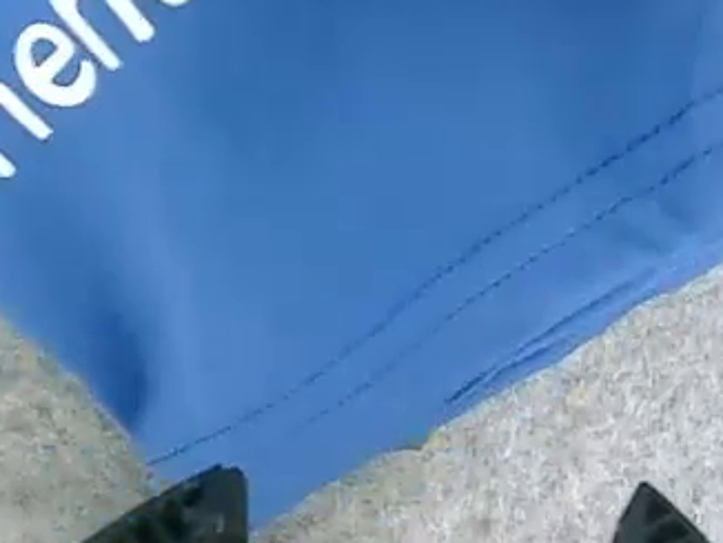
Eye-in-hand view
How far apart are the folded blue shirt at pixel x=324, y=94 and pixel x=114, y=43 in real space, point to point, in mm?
33 mm
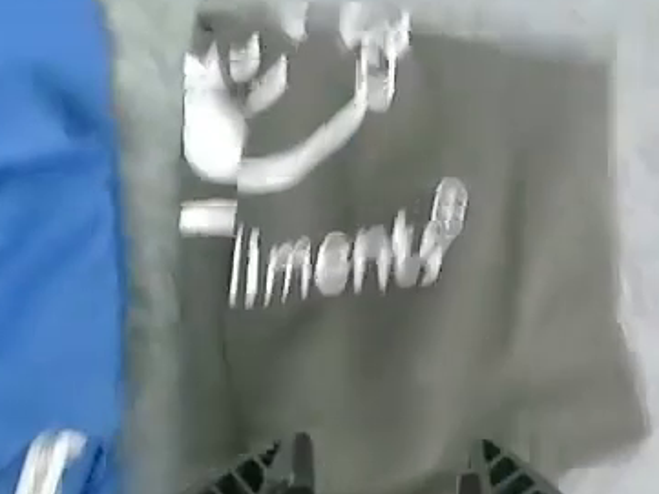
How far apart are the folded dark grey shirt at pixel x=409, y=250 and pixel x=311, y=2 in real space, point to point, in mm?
93 mm
